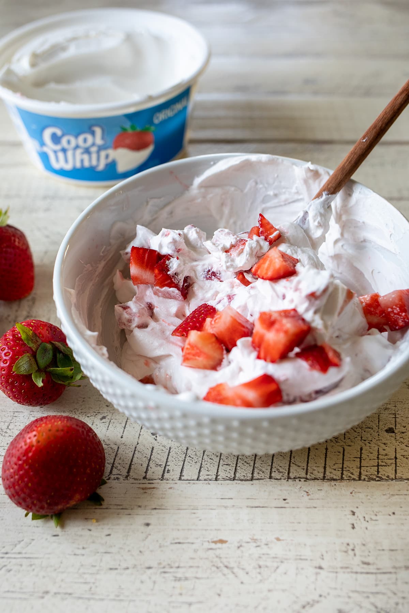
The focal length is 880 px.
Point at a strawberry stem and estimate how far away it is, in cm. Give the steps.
Position in the image: (58, 515)
Opposite edges: (32, 520), (106, 482)
Span in pixels = √((106 - 32)² + (520 - 482)²) = 83 px
True span ≈ 3.5 cm
Distance = focal length · true span / span in pixels = 880 · 3.5 / 83 = 37.1 cm
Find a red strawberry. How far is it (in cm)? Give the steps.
Position in the image: (247, 393)
Opposite edges: (204, 396), (280, 390)
Span in pixels = √((280 - 204)² + (396 - 390)²) = 76 px
True span ≈ 3.0 cm
Distance = focal length · true span / span in pixels = 880 · 3.0 / 76 = 34.7 cm
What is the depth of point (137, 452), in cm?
39.0
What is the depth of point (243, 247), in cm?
40.0
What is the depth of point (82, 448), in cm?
36.6
